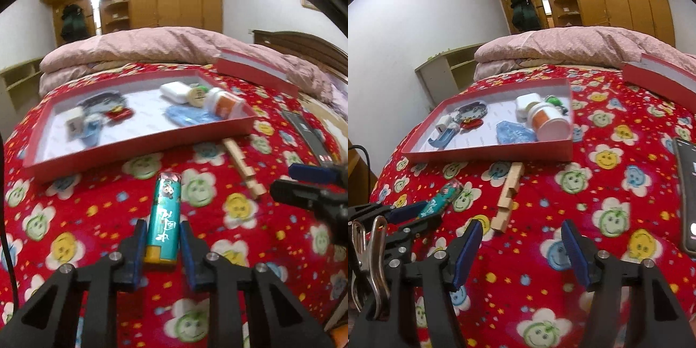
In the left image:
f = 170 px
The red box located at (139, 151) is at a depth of 0.158 m.
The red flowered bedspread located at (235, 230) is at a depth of 0.125 m.
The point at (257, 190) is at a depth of 0.140 m.
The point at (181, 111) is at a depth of 0.203 m.
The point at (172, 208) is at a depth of 0.121 m.
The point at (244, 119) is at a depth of 0.177 m.
